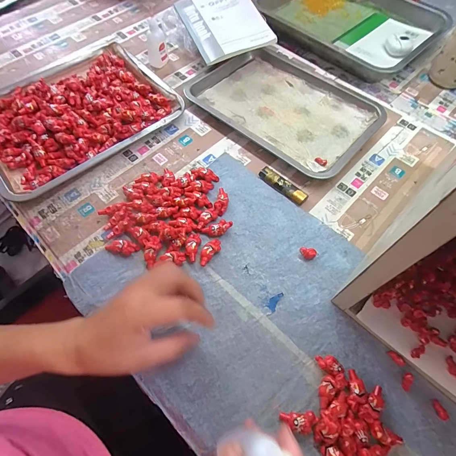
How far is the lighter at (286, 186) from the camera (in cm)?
44.0
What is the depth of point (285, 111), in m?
0.52
